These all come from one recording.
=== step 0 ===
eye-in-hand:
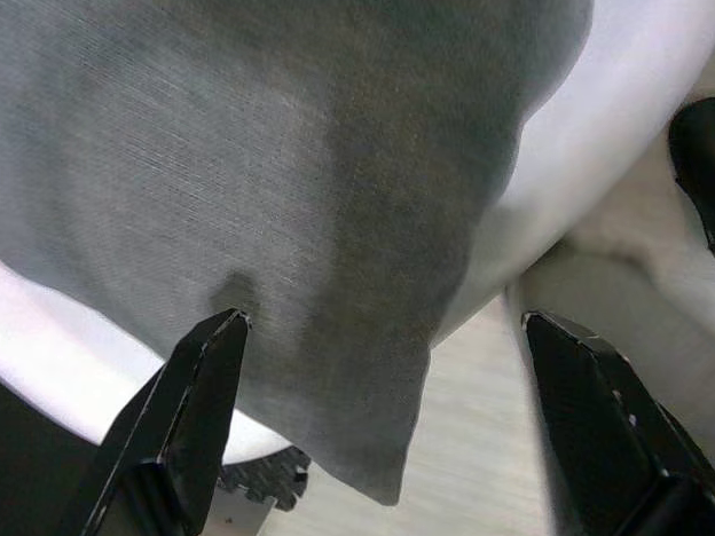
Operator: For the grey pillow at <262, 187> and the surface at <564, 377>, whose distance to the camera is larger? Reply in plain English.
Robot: The grey pillow at <262, 187> is farther.
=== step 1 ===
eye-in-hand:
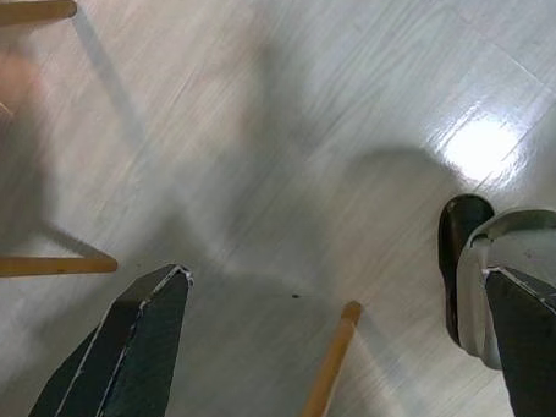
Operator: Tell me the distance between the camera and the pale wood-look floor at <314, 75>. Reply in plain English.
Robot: Approximately 62.2 centimeters.
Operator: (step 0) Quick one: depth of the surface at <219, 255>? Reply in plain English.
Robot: It's 14.9 centimeters away.
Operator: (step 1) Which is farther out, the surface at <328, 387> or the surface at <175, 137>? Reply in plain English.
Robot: The surface at <175, 137>, I'd say.
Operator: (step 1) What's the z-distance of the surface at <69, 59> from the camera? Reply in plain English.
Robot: About 68.8 centimeters.
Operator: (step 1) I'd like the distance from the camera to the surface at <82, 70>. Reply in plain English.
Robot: Maybe 68.6 centimeters.
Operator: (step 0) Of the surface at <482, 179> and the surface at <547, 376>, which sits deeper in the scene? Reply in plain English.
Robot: The surface at <482, 179>.
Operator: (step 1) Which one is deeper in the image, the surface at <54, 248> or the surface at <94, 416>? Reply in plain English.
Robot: Farther: the surface at <54, 248>
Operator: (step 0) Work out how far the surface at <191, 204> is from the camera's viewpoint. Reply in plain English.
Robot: Approximately 14.3 centimeters.
